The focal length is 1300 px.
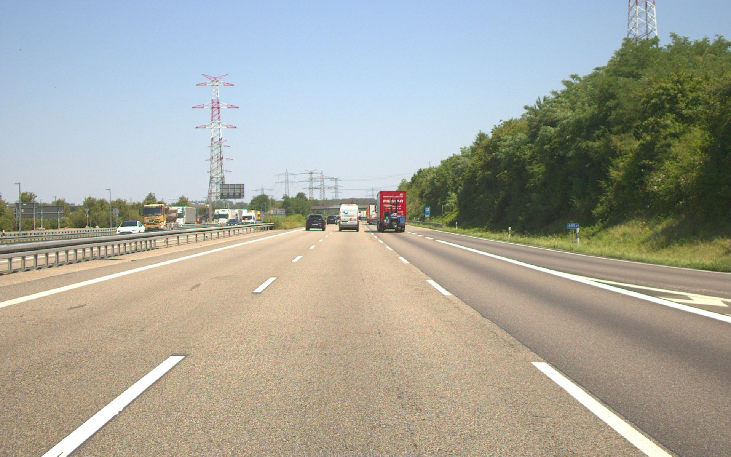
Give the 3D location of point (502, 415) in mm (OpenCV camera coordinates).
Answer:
(1099, 1504, 10298)

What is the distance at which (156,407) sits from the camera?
1047cm

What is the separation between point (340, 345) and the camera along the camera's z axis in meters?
15.5

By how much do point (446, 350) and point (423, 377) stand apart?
255cm

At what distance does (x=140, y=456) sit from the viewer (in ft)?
27.1

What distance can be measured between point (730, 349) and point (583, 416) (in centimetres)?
609

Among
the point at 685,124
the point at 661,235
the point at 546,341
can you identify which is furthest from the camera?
the point at 685,124

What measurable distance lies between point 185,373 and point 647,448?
5.20 m

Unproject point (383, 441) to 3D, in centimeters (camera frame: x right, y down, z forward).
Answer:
(14, 148, 893)

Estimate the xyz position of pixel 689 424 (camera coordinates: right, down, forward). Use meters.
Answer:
(2.46, 1.50, 9.81)

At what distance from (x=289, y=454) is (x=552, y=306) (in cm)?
1471

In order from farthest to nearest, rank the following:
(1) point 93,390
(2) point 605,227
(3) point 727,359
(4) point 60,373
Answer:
(2) point 605,227 > (3) point 727,359 > (4) point 60,373 > (1) point 93,390

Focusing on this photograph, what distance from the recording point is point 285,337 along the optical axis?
16411mm

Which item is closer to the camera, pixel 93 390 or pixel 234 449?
pixel 234 449

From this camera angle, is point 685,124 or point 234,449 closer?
point 234,449

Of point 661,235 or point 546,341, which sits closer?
point 546,341

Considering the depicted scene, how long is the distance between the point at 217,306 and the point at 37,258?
14.9 meters

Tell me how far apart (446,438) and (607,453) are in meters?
1.13

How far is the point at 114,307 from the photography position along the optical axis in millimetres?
21129

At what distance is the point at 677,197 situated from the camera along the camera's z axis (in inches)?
2469

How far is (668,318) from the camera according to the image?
66.7 ft

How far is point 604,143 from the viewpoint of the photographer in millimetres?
79524

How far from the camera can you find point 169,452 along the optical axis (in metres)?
8.44
